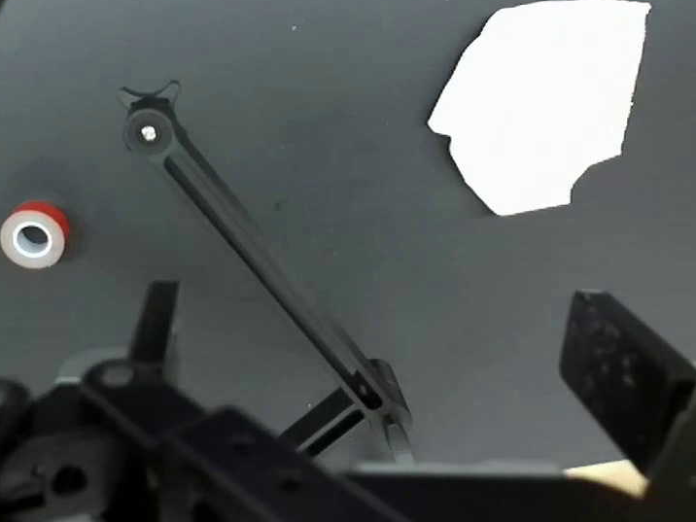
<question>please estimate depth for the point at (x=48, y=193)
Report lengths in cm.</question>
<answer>It's about 56.5 cm away.</answer>
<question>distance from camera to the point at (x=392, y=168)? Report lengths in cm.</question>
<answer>It's 61.7 cm away.</answer>
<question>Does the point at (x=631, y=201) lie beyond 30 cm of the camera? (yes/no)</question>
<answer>Yes</answer>
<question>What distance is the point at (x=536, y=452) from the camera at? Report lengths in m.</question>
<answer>Its depth is about 0.777 m.</answer>
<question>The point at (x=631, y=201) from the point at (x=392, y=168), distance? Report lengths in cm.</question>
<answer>That's roughly 22.1 cm.</answer>
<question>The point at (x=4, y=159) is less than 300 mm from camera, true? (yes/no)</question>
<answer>No</answer>
